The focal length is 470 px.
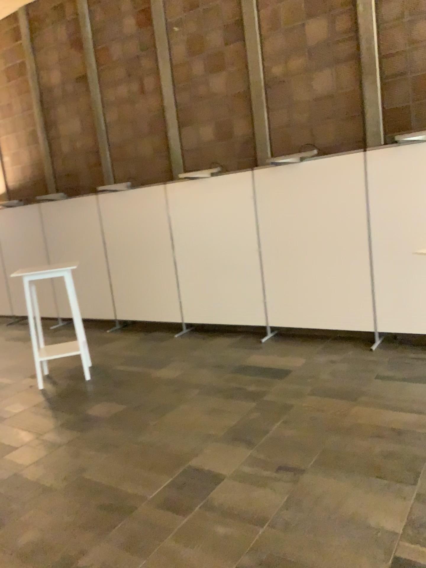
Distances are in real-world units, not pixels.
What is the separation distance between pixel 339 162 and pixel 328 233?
718mm

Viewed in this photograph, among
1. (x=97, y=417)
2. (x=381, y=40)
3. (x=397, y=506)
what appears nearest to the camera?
(x=397, y=506)

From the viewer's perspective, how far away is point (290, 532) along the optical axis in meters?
2.31

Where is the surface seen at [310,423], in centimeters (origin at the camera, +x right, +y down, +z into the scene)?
(70, 103, 335)

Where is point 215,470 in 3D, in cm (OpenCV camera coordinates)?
(2, 118, 291)

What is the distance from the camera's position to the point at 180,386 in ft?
14.2

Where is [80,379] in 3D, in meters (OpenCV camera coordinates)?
(-1.34, 1.03, 4.79)

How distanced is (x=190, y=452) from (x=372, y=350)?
2288mm

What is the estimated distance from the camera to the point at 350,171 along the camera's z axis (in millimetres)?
4695

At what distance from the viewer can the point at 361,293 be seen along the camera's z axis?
482 centimetres

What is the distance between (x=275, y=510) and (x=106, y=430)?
161cm

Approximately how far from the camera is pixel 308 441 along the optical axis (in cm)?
312

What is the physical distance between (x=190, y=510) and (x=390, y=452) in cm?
125

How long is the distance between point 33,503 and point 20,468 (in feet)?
1.63

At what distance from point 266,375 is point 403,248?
5.89 ft

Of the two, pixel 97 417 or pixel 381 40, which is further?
pixel 381 40

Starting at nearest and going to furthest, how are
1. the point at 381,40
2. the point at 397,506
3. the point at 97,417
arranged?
the point at 397,506 → the point at 97,417 → the point at 381,40

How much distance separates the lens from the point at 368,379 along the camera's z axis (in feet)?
13.0

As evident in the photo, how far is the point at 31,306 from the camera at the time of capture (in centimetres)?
459

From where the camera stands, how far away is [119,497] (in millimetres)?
2752

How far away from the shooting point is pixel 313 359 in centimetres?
462
